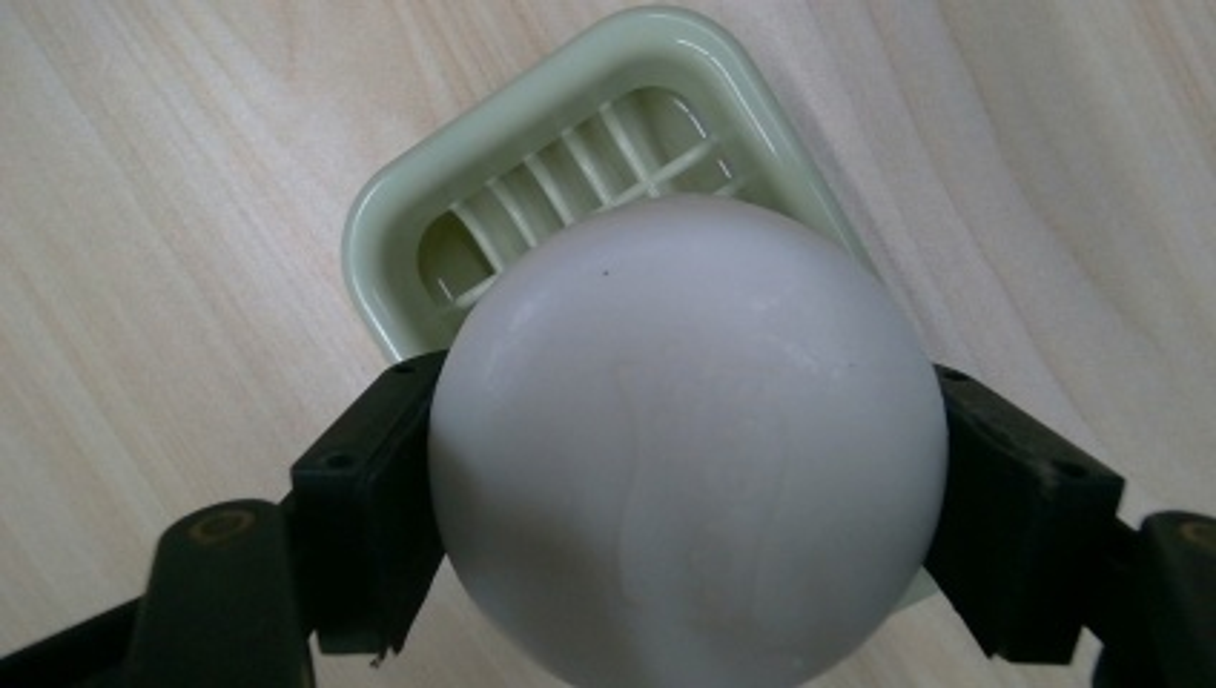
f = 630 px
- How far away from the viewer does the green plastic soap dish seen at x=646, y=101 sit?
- approximately 12.9 cm
